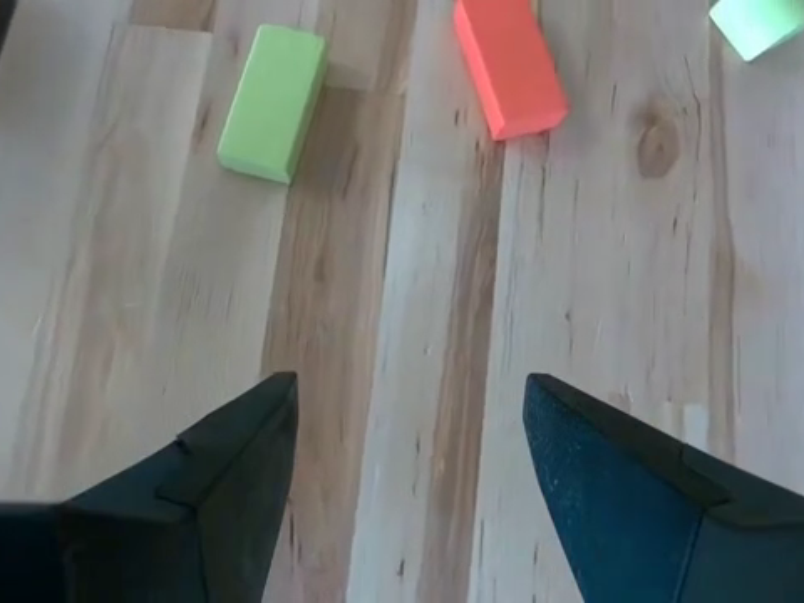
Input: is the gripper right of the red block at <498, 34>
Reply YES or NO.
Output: NO
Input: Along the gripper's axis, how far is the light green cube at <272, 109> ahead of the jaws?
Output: 0.132 metres.
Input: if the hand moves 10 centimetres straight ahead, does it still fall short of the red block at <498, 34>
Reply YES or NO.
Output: YES
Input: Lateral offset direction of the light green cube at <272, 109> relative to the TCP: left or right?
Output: Should be left.
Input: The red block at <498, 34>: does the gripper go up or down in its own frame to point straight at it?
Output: Move the gripper up.
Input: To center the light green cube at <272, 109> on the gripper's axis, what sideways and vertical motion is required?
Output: It's 0.050 metres left and 0.055 metres up.
